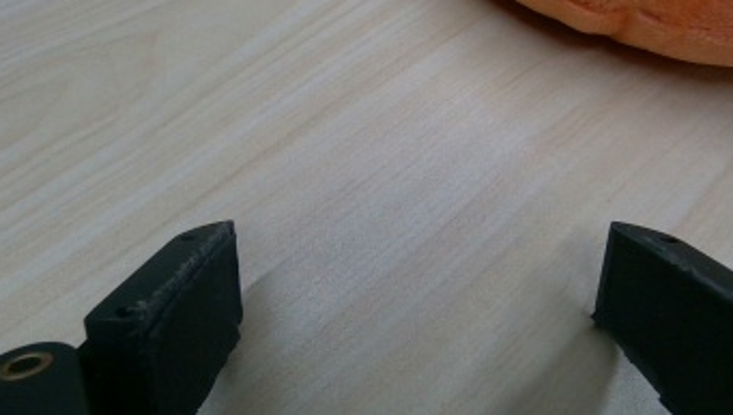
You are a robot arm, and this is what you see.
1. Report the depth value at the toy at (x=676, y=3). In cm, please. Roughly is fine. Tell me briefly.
The z-distance from the camera to the toy at (x=676, y=3) is 12 cm.
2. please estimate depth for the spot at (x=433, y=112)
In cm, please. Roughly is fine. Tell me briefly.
In this image, the depth of the spot at (x=433, y=112) is roughly 13 cm.
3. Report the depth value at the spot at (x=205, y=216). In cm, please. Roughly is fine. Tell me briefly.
In camera coordinates, the spot at (x=205, y=216) has a depth of 12 cm.
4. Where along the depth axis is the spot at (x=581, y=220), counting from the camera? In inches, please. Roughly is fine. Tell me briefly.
In this image, the depth of the spot at (x=581, y=220) is roughly 5 in.
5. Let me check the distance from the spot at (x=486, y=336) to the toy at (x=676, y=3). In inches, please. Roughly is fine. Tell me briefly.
Straight-line distance, the spot at (x=486, y=336) to the toy at (x=676, y=3): 4 in.
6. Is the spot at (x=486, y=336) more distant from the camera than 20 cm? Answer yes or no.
No
